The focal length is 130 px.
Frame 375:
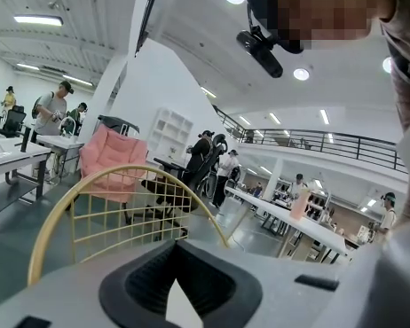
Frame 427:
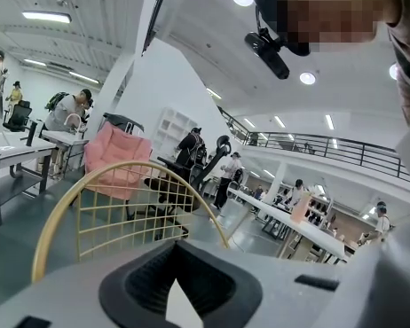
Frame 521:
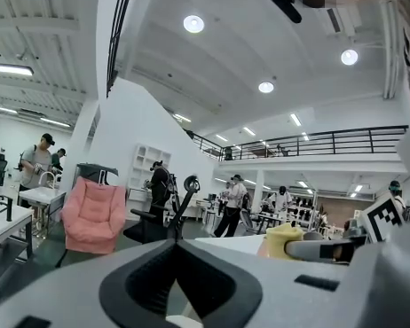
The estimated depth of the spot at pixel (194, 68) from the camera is 5.47 meters.
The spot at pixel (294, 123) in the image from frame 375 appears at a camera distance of 7.37 meters.
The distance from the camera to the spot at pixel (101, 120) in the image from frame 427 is 1.86 meters.
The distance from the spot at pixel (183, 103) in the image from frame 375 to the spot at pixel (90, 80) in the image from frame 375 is 3.50 meters.
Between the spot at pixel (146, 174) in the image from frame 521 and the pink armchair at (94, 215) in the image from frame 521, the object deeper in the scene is the spot at pixel (146, 174) in the image from frame 521.
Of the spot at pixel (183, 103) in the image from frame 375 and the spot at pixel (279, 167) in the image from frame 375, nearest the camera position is the spot at pixel (183, 103) in the image from frame 375.
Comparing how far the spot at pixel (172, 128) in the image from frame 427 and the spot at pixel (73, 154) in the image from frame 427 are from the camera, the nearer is the spot at pixel (73, 154) in the image from frame 427.
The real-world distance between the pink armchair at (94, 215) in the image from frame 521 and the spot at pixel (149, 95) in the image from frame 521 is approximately 3.68 meters.
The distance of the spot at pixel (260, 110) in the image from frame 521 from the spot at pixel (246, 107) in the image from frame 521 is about 0.77 meters.
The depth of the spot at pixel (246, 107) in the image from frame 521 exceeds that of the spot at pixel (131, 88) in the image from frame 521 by 3.90 meters.
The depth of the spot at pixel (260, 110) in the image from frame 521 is 6.80 meters.
